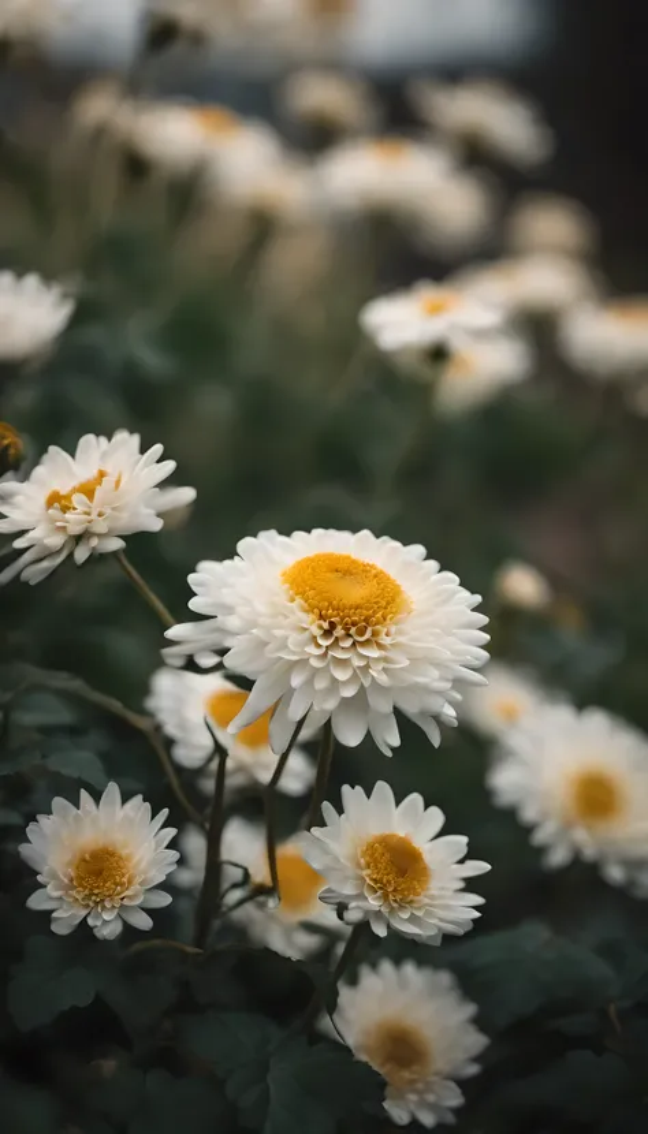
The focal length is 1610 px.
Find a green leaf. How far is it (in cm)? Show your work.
Pixel: (529, 974)
Edges: (442, 962), (615, 981)
Size in the image = √((615 - 442)² + (981 - 962)²) = 174 px
True size ≈ 3.4 cm
Depth = focal length · true size / size in the image = 1610 · 3.4 / 174 = 31.5 cm
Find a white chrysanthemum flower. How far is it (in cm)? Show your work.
Pixel: (336, 633)
Edges: (192, 605), (484, 660)
Size in the image = √((484 - 192)² + (660 - 605)²) = 297 px
True size ≈ 5.1 cm
Depth = focal length · true size / size in the image = 1610 · 5.1 / 297 = 27.6 cm
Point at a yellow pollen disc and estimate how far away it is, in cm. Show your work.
Pixel: (345, 590)
Edges: (282, 573), (409, 608)
Size in the image = √((409 - 282)² + (608 - 573)²) = 132 px
True size ≈ 2.3 cm
Depth = focal length · true size / size in the image = 1610 · 2.3 / 132 = 28.1 cm
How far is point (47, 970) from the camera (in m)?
0.28
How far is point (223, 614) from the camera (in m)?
0.28
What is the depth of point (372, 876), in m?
0.28
